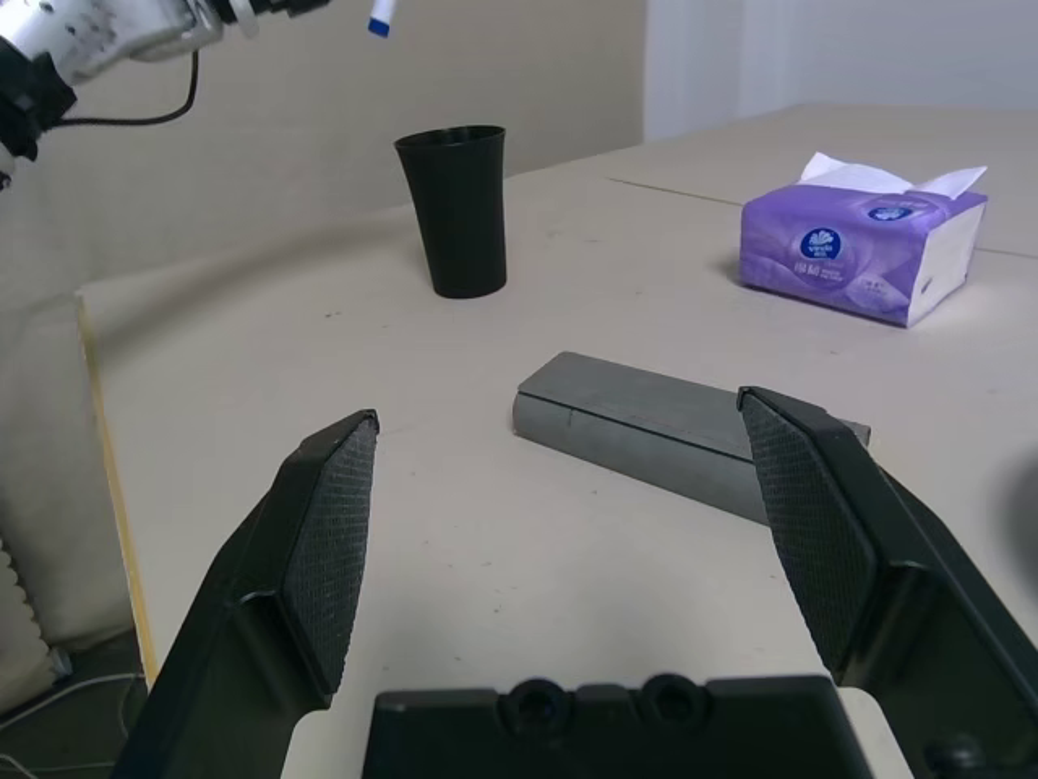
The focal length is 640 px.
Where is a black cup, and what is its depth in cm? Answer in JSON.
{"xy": [451, 166], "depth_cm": 45.7}
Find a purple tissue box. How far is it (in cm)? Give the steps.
Location: (873, 255)
Endpoints: (859, 313), (865, 191)
Span in pixels = √((865 − 859)² + (313 − 191)²) = 122 px
True span ≈ 7.8 cm
Depth = focal length × true span / span in pixels = 640 × 7.8 / 122 = 40.9 cm
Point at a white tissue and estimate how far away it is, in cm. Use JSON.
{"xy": [823, 171], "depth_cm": 46.5}
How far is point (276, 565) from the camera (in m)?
0.08
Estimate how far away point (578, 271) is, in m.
0.54
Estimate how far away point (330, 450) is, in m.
0.11
